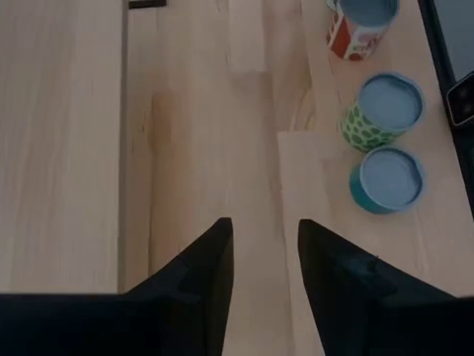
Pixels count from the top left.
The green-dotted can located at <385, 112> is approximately 5.7 centimetres in width.
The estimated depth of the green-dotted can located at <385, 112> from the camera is 30.4 centimetres.
